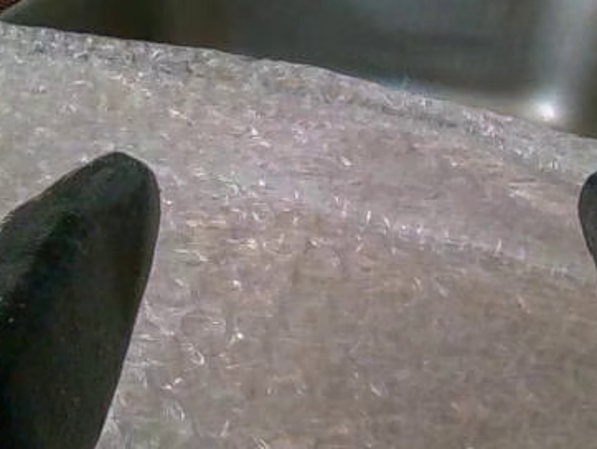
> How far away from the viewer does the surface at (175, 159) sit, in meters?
0.188 meters.
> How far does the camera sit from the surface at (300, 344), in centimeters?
14.2 centimeters.
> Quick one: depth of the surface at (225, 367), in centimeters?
13.6 centimeters.
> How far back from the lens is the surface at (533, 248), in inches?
6.6 inches.
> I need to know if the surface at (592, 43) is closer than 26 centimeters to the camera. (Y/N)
N.
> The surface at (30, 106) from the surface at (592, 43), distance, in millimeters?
437 millimeters.
